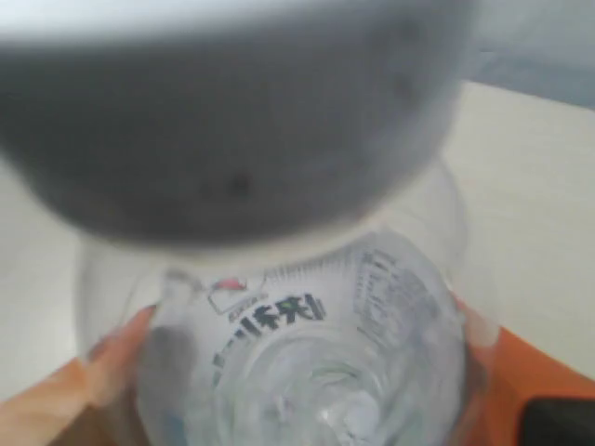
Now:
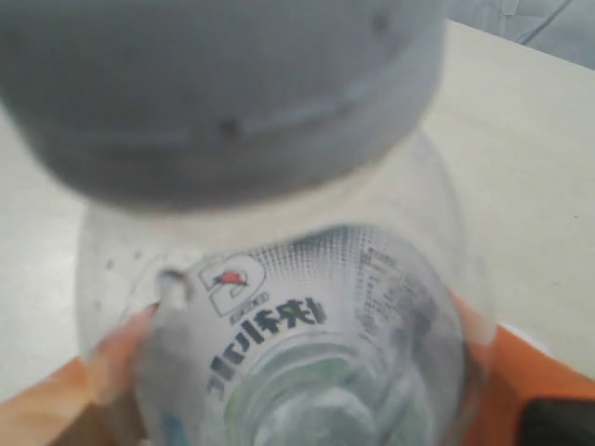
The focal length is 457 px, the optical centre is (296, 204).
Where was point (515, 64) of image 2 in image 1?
[479, 120]
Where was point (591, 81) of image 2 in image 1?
[545, 125]
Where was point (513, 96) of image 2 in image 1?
[483, 154]
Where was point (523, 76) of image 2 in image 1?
[488, 132]
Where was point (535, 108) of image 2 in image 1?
[502, 163]
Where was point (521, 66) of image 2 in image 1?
[484, 121]
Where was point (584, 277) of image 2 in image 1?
[566, 321]
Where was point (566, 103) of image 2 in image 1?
[528, 154]
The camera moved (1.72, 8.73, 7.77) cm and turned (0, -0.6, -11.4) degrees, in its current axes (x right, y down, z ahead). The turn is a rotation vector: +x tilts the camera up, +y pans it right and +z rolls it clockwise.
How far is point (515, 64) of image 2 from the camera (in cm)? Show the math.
Same point in image 1: (479, 120)
Lens distortion: small
Corrected for the turn = (479, 120) rotated by (0, 0.6, 11.4) degrees = (498, 158)
Parallax in y = 158 − 64 = 94 px
Pixels from centre = 158 − 204 = -46 px
Depth = (focal length × move down − pixels from centre × move ahead) ÷ parallax = (457 × 8.73 − (-46) × 7.77) ÷ 94 = (3989.61 − (-357.42)) ÷ 94 = 4347.03 ÷ 94 = 46.2 cm
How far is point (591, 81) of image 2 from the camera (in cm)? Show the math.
Same point in image 1: (545, 125)
Lens distortion: small
Corrected for the turn = (545, 125) rotated by (0, 0.6, 11.4) degrees = (562, 176)
Parallax in y = 176 − 81 = 95 px
Pixels from centre = 176 − 204 = -28 px
Depth = (focal length × move down − pixels from centre × move ahead) ÷ parallax = (457 × 8.73 − (-28) × 7.77) ÷ 95 = (3989.61 − (-217.56)) ÷ 95 = 4207.17 ÷ 95 = 44.3 cm
